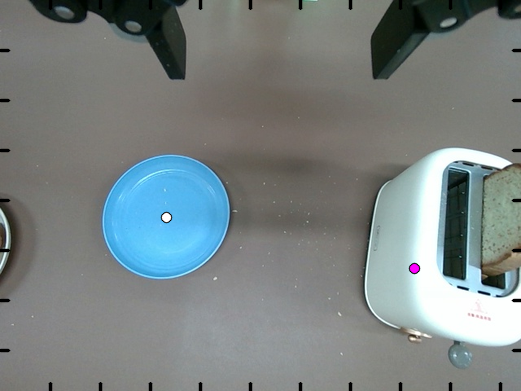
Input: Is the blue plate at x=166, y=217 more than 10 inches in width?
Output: no
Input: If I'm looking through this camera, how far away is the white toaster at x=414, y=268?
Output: about 13.6 inches
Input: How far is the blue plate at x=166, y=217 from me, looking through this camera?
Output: about 20.1 inches
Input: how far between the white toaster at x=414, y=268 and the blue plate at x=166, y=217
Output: about 14.3 inches
